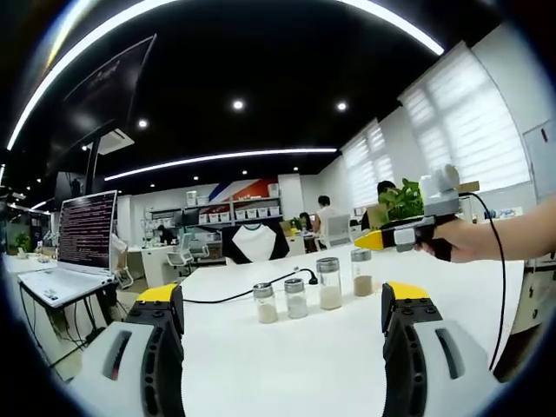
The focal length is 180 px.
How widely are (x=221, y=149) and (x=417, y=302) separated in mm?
4288

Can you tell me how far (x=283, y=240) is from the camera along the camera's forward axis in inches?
51.54

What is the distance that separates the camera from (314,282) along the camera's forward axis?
564mm

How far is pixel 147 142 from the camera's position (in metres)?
2.72

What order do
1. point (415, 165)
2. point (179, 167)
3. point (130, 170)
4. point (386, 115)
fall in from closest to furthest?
point (415, 165) → point (386, 115) → point (130, 170) → point (179, 167)

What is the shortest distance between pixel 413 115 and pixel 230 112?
2.92m

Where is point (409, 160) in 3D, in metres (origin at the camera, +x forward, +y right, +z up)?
(2.281, 1.931, 0.707)

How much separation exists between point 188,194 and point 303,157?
11.216ft

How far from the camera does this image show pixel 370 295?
0.39 meters

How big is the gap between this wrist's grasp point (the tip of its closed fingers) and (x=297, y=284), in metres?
0.27

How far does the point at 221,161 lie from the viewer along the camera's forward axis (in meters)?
4.44

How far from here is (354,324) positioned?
28.3 centimetres

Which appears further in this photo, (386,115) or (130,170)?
(130,170)

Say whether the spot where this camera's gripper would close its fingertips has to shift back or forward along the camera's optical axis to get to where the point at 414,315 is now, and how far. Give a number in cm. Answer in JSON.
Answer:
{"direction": "back", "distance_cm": 6.5}

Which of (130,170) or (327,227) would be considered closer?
(327,227)

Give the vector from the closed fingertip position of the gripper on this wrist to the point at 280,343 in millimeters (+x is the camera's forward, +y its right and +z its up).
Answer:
(137, -5, -198)

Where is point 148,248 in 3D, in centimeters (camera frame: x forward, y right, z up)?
(256.7, -247.3, -77.6)

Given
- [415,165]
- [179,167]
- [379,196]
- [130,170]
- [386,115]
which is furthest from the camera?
[179,167]

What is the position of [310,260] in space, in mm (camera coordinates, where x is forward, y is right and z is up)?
(975, 144, -300)

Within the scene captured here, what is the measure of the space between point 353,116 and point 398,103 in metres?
1.08

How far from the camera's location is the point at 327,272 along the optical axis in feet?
1.23

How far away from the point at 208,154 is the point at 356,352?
4.40m

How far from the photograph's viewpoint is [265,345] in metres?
0.26

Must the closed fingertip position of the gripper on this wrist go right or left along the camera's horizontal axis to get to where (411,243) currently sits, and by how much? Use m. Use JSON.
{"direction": "right", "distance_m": 0.190}

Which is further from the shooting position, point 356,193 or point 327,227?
point 356,193

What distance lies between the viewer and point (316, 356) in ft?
0.69

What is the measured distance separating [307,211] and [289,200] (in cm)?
62.9
